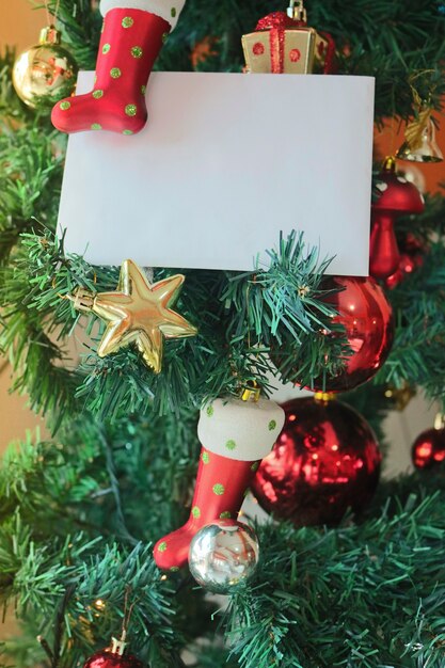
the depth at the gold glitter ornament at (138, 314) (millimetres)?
573
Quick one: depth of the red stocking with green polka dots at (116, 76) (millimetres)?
612
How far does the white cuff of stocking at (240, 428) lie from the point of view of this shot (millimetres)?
608
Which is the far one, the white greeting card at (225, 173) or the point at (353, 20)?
point at (353, 20)
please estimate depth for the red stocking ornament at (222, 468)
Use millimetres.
624
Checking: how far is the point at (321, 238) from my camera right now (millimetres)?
605
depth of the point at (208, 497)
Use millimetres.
633
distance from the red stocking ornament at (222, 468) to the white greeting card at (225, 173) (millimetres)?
168
